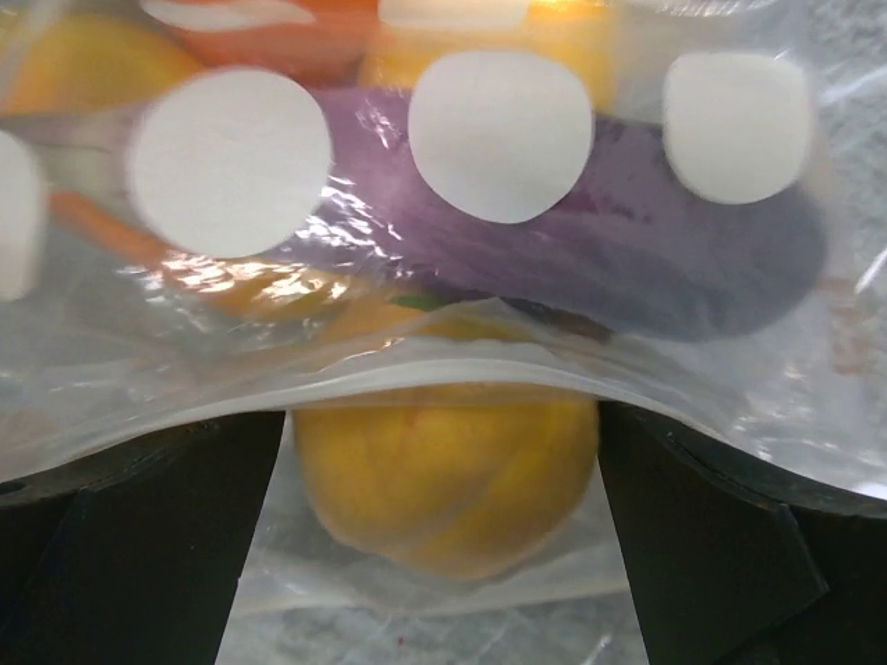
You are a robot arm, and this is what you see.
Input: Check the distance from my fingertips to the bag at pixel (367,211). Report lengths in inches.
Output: 2.1
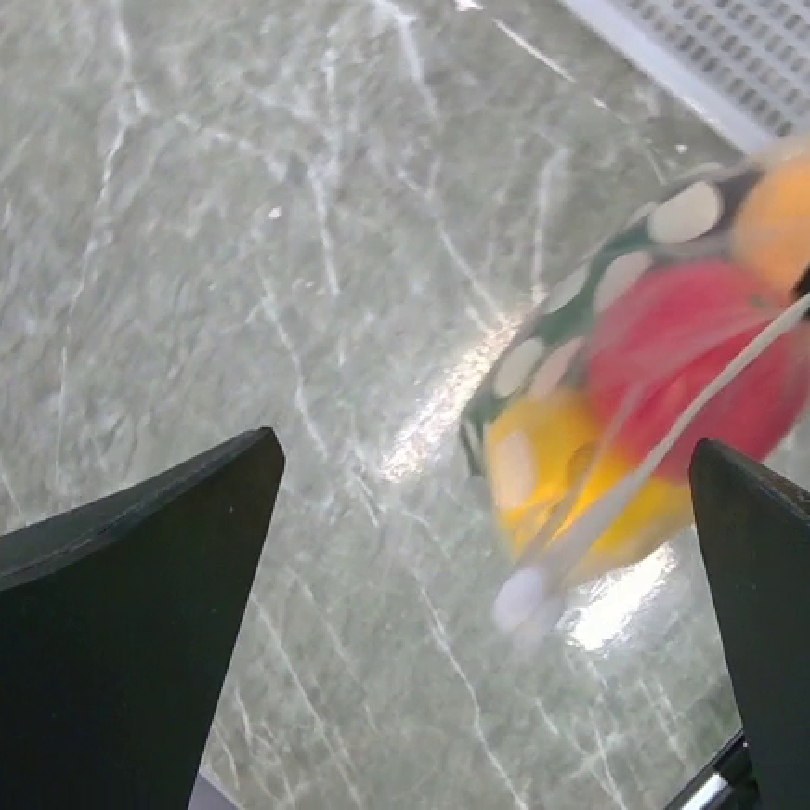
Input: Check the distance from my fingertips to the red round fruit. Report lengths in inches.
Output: 4.8
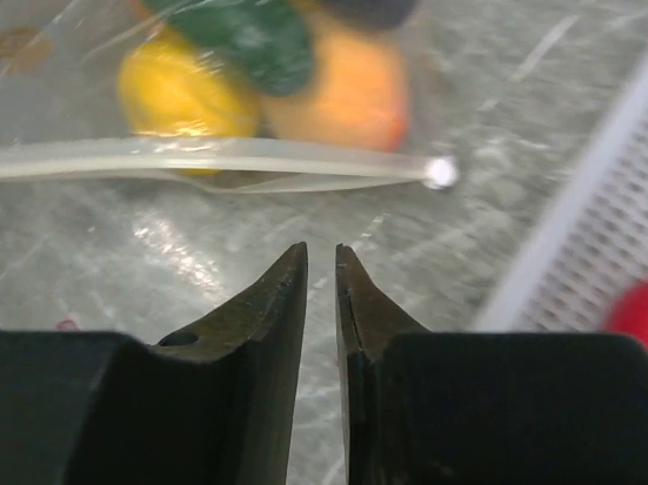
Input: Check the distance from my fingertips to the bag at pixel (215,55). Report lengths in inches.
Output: 4.4
